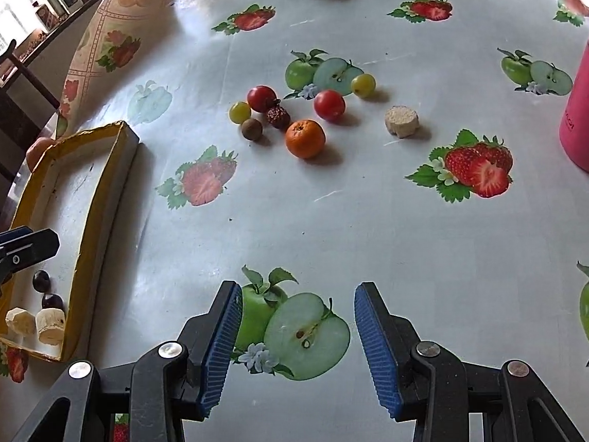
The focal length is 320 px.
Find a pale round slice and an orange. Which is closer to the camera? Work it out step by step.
Pale round slice: at (49, 319), depth ≈ 22.8 cm
Orange: at (306, 135), depth ≈ 26.5 cm
Compare the depths: 22.8 < 26.5
Answer: pale round slice
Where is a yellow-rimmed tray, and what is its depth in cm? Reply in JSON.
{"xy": [71, 193], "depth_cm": 36.4}
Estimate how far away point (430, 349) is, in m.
0.074
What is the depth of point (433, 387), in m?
0.061
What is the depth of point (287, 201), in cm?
26.5
